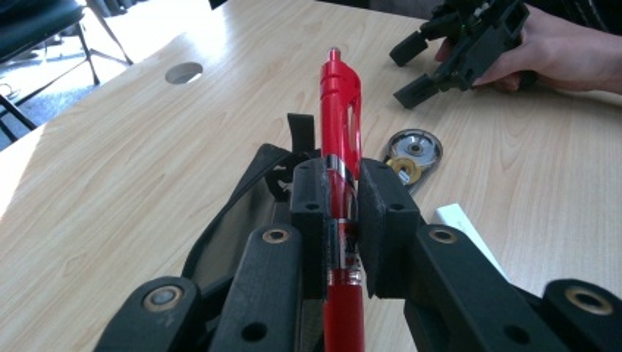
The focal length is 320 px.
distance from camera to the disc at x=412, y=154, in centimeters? 28.3 centimeters
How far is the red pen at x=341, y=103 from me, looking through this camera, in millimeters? 116 millimeters
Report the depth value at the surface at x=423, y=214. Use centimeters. 26.1 centimeters
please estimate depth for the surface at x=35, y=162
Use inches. 13.1 inches
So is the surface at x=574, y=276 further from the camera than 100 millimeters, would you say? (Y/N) Y
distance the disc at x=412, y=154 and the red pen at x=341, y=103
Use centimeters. 18.6 centimeters
